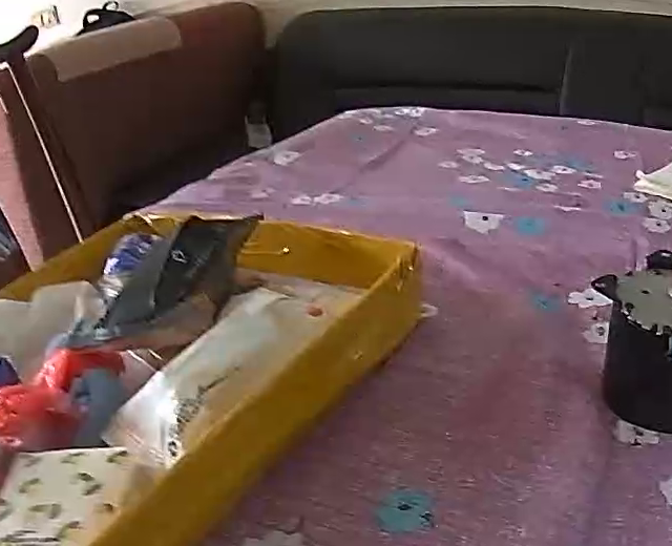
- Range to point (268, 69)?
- Point (268, 69) sits about 1861 mm away.
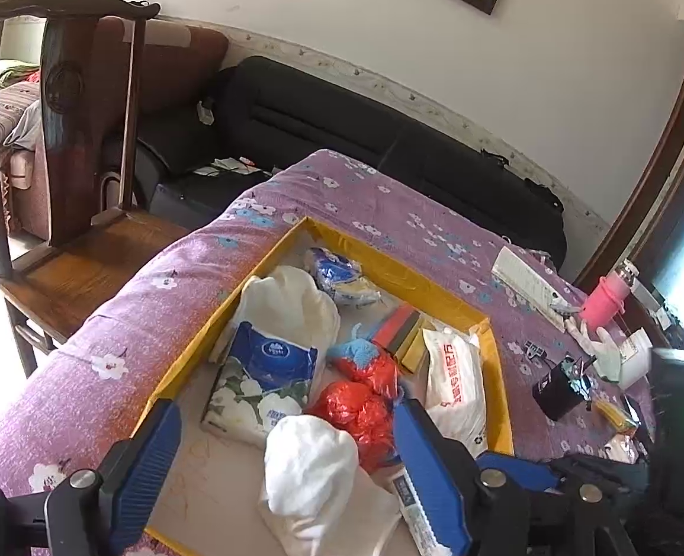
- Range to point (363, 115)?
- Point (363, 115) sits about 1531 mm away.
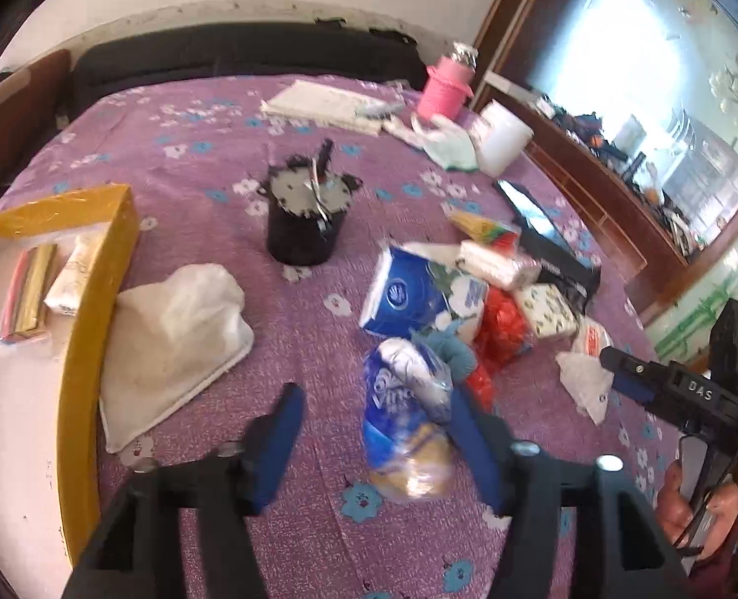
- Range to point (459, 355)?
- Point (459, 355) sits about 161 mm away.
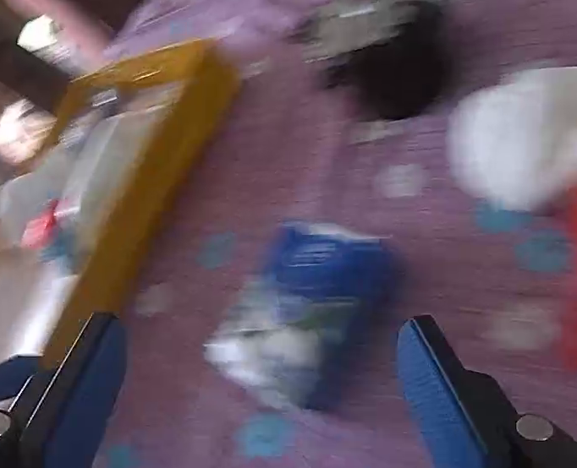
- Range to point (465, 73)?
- Point (465, 73) sits about 237 mm away.
